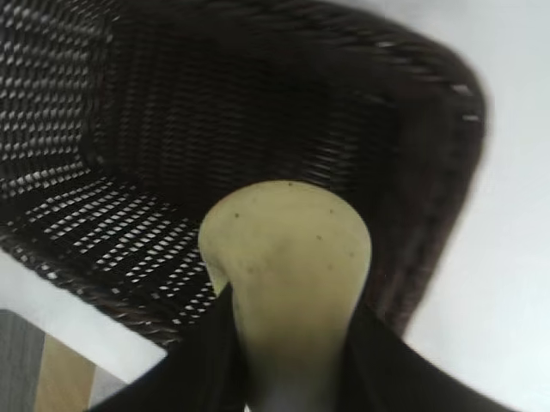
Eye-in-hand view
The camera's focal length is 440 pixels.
- camera depth of the spot at pixel [472, 120]: 158 mm.
- depth of the spot at pixel [521, 226]: 248 mm.
- the spot at pixel [118, 166] depth from viewpoint: 333 mm.
- the spot at pixel [83, 355] range from camera: 369 mm.
